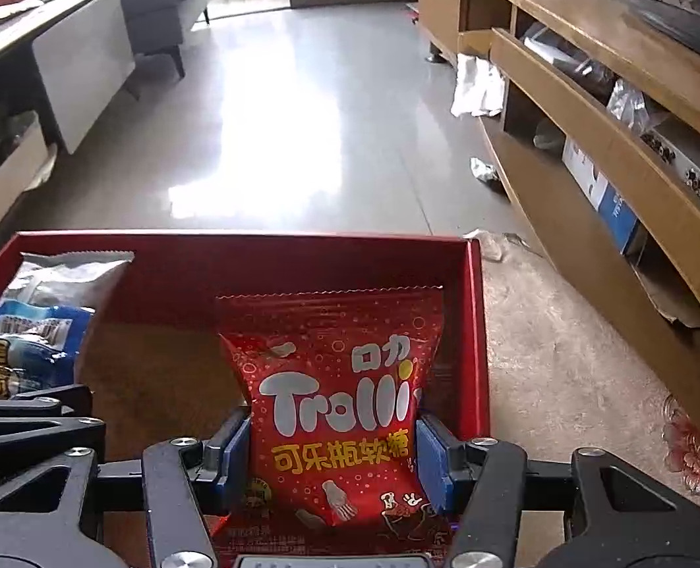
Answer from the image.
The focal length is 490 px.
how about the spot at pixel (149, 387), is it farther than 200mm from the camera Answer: Yes
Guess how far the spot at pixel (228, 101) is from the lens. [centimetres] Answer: ~123.7cm
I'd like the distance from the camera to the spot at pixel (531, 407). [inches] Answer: ~9.0in
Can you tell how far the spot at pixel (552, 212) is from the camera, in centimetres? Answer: ~59.5cm
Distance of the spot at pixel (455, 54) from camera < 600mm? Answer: No
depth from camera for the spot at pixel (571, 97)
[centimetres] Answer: ~46.3cm
